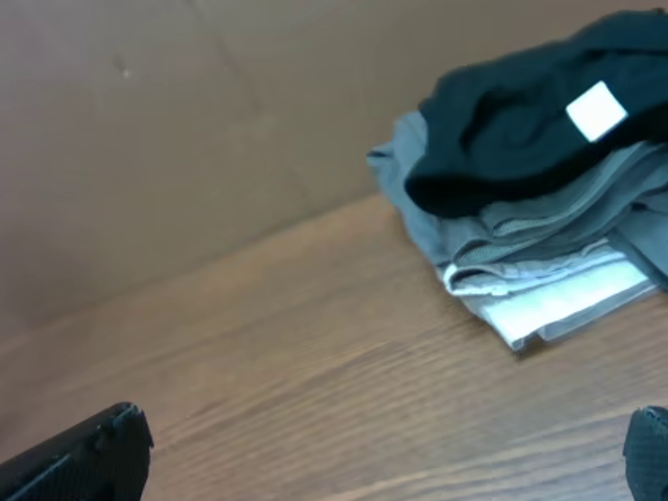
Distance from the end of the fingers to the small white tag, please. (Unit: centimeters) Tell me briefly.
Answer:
28.7 cm in a straight line.
